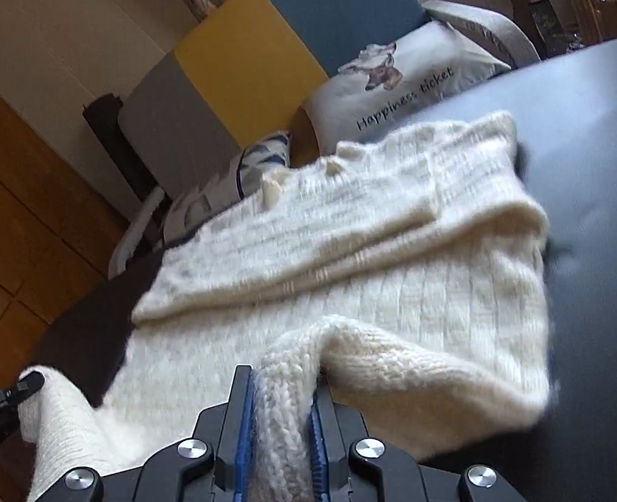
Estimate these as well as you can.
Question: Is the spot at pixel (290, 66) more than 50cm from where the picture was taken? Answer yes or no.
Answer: yes

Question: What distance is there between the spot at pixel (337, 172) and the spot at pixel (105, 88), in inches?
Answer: 57.0in

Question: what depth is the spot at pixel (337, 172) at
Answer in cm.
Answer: 42.2cm

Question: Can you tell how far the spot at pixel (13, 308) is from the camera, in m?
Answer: 1.085m

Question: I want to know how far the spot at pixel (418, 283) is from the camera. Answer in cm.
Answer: 23.8cm

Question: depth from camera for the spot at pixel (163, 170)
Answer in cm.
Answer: 130.7cm

